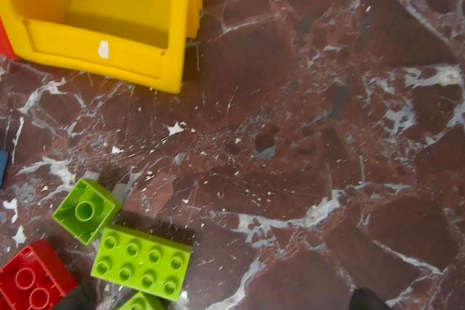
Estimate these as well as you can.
If this shot were printed on clear film and looked at from the front, would the lime green lego brick near 140,260 appear on the left or right of the red lego near 33,280?
Answer:
Right.
Pushing the lime green lego brick near 140,260 in a straight line until it touches the red lego near 33,280: which way does the lime green lego brick near 140,260 travel in the camera's view, right or left?
Answer:
Left.
In a Cartesian frame with y pointing up over the image, would subtracting the y of the small green brick near 89,207 from the y of the lime green lego brick near 140,260 give a positive or negative number?
Answer:
Negative.
